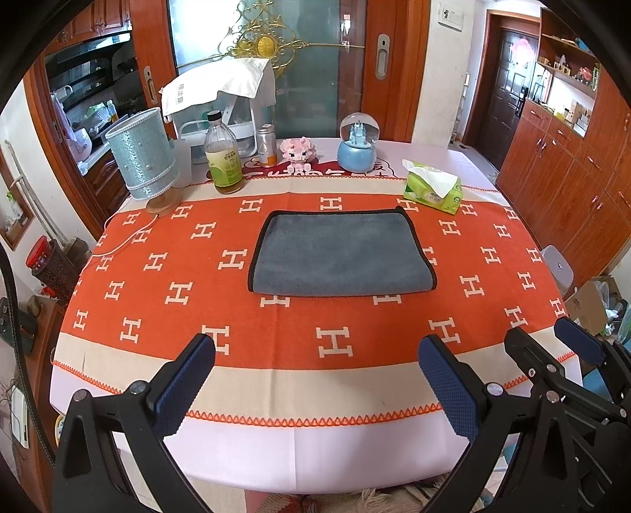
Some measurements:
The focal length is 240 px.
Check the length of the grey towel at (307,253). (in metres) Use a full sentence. The overall length of the grey towel at (307,253) works out to 0.294 metres.
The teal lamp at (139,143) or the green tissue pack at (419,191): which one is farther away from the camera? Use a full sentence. In terms of distance to the camera, between the teal lamp at (139,143) and the green tissue pack at (419,191) the larger belongs to the green tissue pack.
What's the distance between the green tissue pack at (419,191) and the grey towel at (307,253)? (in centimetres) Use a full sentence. The estimated distance from the grey towel at (307,253) to the green tissue pack at (419,191) is 29.2 centimetres.
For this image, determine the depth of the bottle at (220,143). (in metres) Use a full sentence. Measured from the camera, the bottle at (220,143) is 0.435 metres away.
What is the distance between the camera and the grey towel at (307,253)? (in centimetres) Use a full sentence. Along the camera's viewing axis, the grey towel at (307,253) is 40.9 centimetres out.
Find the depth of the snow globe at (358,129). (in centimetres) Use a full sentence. Along the camera's viewing axis, the snow globe at (358,129) is 51.3 centimetres out.
